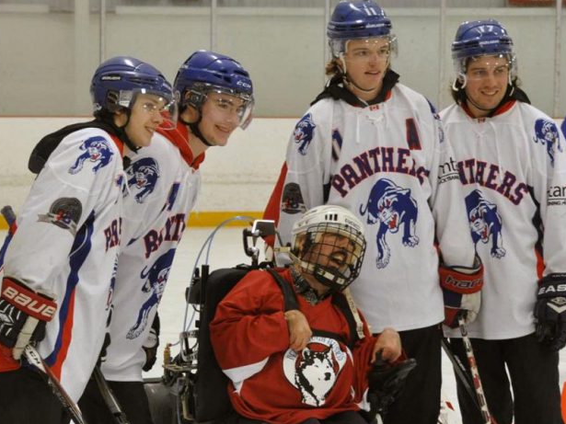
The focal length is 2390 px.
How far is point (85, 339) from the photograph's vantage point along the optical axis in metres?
4.83

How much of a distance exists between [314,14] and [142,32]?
56.6 inches

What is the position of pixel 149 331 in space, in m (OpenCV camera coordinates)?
(-0.32, 0.29, 5.79)

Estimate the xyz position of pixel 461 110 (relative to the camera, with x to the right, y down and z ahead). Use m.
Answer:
(0.45, -0.26, 6.09)

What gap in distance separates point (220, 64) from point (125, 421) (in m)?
0.92

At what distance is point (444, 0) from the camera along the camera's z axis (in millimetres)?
19035

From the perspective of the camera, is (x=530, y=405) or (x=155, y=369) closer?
(x=530, y=405)

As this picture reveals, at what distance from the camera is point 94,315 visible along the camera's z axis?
4.81m

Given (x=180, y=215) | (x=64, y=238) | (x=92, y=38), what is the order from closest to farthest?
(x=64, y=238) → (x=180, y=215) → (x=92, y=38)

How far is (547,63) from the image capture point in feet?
63.5

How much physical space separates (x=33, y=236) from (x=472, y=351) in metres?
1.67

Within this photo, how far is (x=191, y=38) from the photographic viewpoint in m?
18.7

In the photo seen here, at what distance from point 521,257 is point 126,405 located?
105 centimetres

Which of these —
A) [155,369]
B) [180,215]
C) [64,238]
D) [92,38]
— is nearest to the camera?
[64,238]

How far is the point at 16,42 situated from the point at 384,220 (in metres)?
12.7

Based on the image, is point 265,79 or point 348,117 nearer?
point 348,117

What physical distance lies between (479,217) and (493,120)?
25cm

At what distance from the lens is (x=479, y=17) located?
1911 cm

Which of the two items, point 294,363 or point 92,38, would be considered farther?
point 92,38

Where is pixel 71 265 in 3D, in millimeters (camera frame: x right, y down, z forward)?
(-422, 106, 4768)

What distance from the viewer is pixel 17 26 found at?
18.0 metres

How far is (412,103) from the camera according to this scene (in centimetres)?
575

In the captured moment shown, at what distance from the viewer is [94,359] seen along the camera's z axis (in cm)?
489
